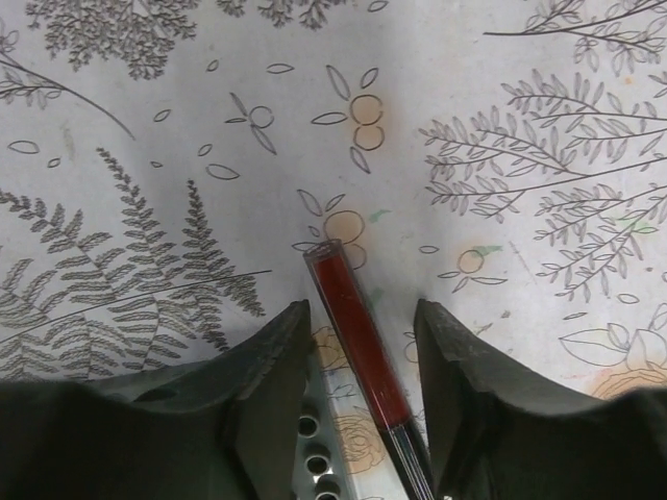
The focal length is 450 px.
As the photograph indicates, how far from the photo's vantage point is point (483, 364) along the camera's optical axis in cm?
8.6

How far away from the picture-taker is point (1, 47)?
13.7 centimetres

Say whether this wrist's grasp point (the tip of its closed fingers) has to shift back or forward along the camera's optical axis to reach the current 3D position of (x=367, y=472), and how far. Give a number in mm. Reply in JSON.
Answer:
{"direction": "forward", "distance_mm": 19}

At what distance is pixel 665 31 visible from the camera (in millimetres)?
122

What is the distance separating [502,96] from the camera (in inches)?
5.14

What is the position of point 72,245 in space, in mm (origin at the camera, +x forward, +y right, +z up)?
(152, -84, 1)

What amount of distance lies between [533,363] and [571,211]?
0.180 feet

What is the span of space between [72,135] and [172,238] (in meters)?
0.041

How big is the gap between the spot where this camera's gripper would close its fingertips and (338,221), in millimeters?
32

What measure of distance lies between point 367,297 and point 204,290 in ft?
0.178

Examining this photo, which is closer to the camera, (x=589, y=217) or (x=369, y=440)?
(x=589, y=217)

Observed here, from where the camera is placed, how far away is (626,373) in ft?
0.496

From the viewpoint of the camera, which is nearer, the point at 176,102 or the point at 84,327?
the point at 176,102

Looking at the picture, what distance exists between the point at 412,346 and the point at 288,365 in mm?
73

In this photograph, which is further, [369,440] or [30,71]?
[369,440]

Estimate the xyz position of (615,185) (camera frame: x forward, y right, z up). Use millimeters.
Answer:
(135, 90, 21)

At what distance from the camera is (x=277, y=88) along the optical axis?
0.135 m

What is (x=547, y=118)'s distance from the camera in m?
0.131

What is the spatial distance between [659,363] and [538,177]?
84 millimetres

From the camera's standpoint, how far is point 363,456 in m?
0.166

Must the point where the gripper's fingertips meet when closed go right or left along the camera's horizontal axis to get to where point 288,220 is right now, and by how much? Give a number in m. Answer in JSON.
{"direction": "left", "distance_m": 0.026}

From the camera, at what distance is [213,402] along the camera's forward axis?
67mm

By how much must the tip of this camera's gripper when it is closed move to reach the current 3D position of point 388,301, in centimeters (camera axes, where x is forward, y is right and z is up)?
(0.2, 0.7, 0.3)

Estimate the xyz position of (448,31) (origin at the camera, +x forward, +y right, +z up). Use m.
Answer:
(0.127, 0.033, 0.063)

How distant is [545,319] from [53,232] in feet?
0.542
